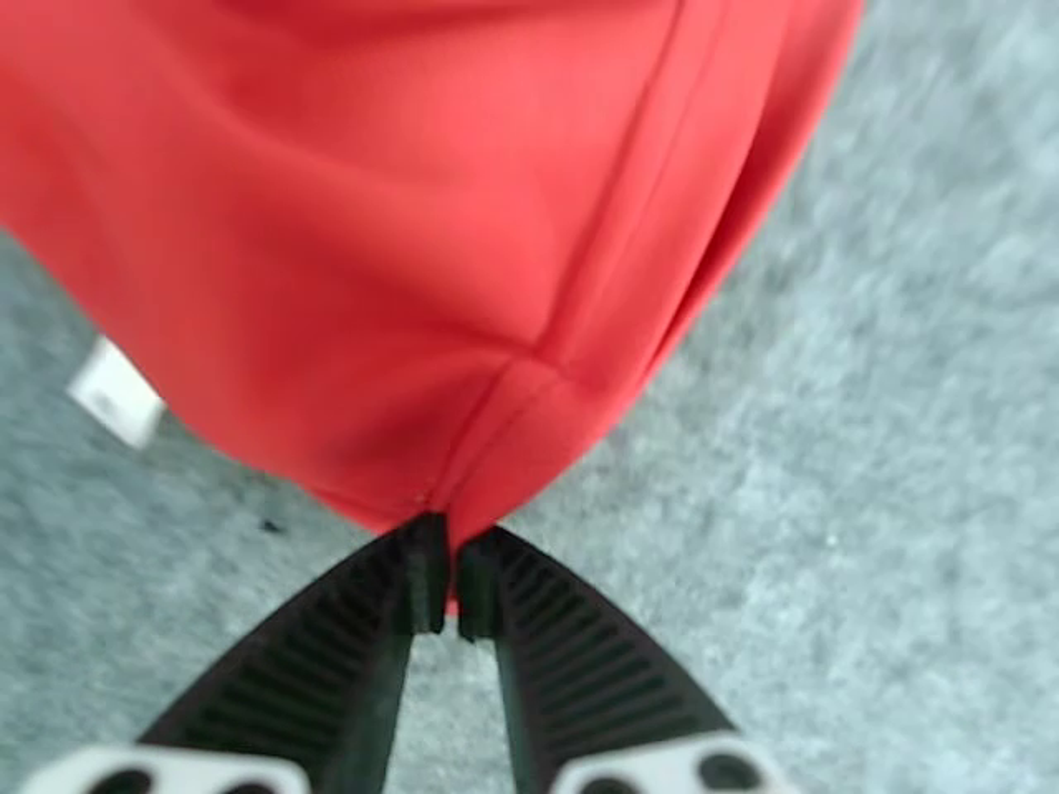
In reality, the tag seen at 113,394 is 1.7cm wide.
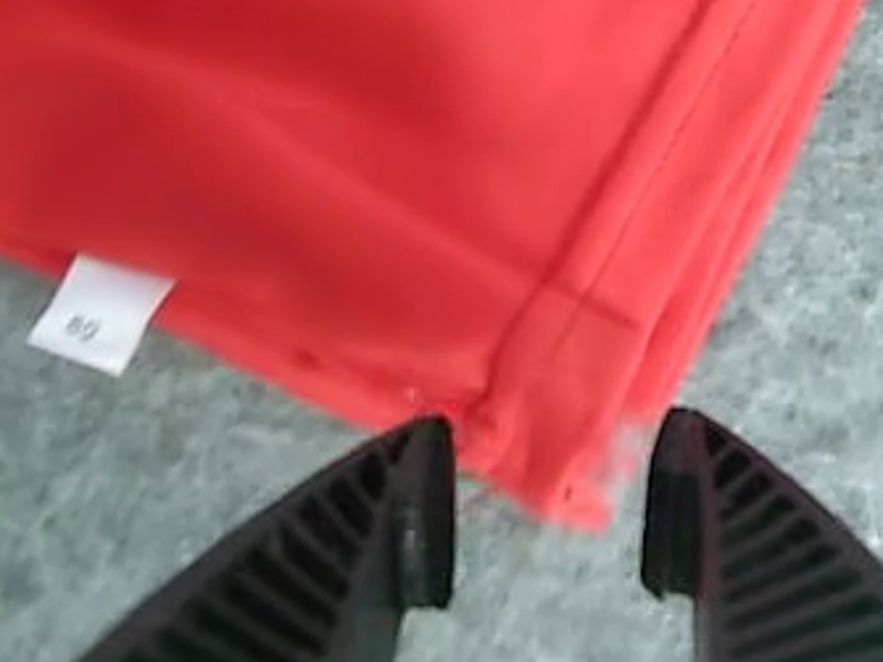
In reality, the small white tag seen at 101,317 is 1.5cm wide.
